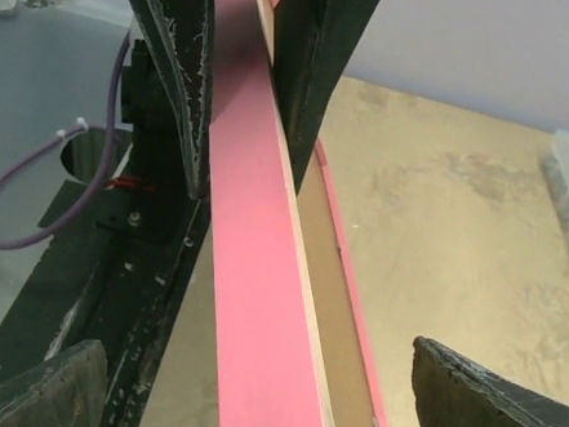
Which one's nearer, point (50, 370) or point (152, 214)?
point (50, 370)
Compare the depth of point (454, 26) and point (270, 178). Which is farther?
point (454, 26)
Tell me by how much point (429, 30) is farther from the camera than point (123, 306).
28 cm
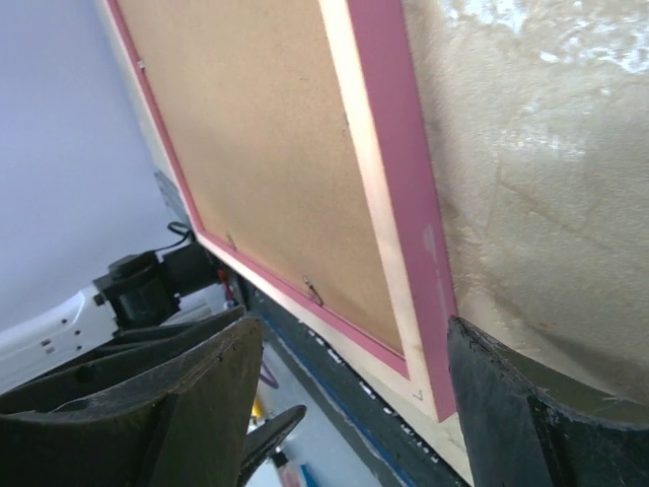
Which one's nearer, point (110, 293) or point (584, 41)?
point (584, 41)
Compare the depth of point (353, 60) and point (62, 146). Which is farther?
point (62, 146)
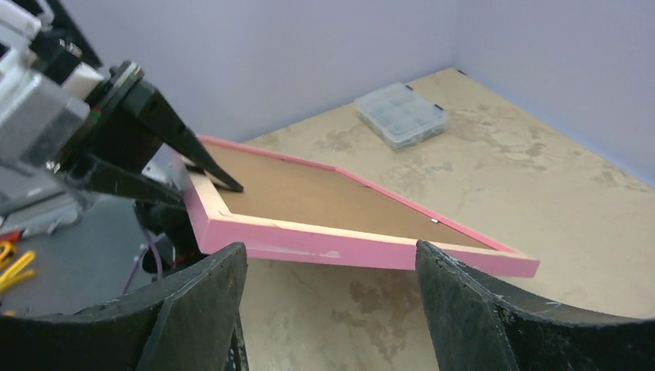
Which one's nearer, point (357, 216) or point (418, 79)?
point (357, 216)
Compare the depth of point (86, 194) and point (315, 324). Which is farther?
point (86, 194)
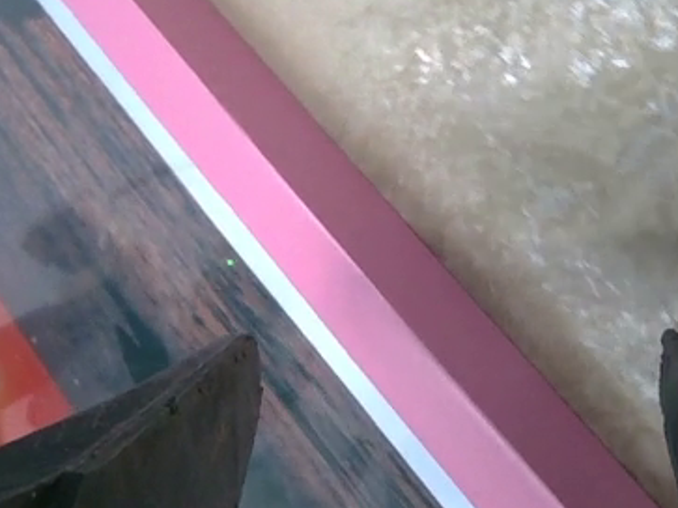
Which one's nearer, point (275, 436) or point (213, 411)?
point (213, 411)
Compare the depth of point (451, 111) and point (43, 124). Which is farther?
point (43, 124)
